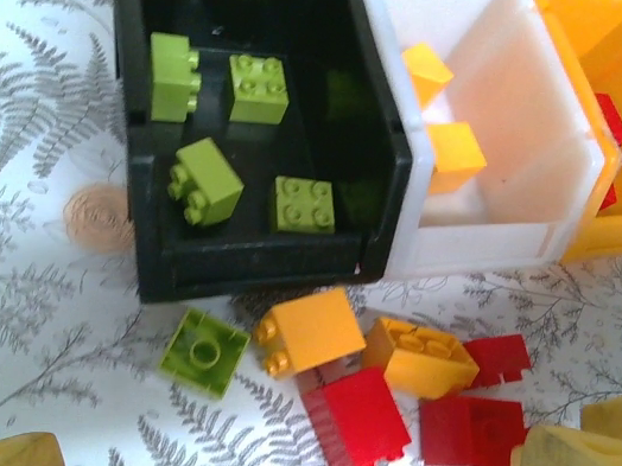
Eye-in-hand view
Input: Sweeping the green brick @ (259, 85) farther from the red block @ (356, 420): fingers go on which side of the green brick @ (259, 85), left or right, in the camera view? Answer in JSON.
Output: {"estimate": "right"}
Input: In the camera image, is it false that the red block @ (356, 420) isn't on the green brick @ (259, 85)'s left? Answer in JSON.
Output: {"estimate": "no"}
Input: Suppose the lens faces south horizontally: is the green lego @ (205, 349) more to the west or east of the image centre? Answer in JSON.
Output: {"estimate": "east"}
